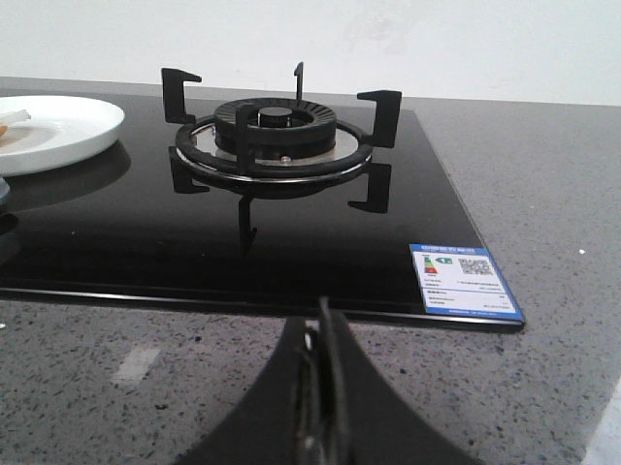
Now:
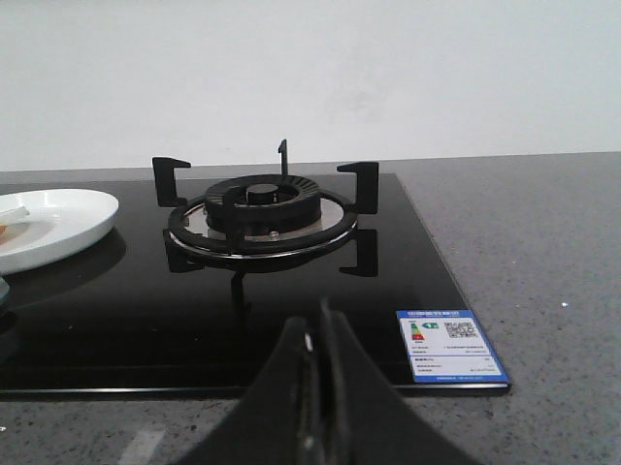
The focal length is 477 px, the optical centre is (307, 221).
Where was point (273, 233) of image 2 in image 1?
[284, 159]
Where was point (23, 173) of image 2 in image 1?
[24, 80]
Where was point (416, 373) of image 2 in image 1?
[428, 304]
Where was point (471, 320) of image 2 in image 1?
[486, 258]
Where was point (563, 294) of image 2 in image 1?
[581, 241]
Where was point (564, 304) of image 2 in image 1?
[581, 251]
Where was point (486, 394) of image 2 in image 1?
[498, 331]
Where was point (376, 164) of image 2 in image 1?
[399, 93]
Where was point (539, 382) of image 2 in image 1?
[553, 323]
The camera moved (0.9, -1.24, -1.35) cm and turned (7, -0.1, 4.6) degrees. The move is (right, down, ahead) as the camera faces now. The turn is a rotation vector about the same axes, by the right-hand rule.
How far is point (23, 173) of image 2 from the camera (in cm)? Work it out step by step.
In image 1: (24, 80)
Lens distortion: small
Without the rotation = (24, 80) rotated by (-7, 0.1, -4.6) degrees = (24, 164)
Disparity in y = 164 - 173 = -9 px, too small to triangulate
Depth ≈ 71.0 cm
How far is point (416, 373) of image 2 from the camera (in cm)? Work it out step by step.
In image 1: (428, 304)
Lens distortion: small
Without the rotation = (428, 304) rotated by (-7, 0.1, -4.6) degrees = (441, 355)
Disparity in x = 441 - 416 = 25 px
Pixels from centre = 441 - 307 = 134 px
Depth = (focal length * move right - pixels from centre * move ahead) / disparity = (477 * 0.9 - 134 * (-1.35)) / 25 = (429.3 - (-180.9)) / 25 = 610.2 / 25 = 24.4 cm
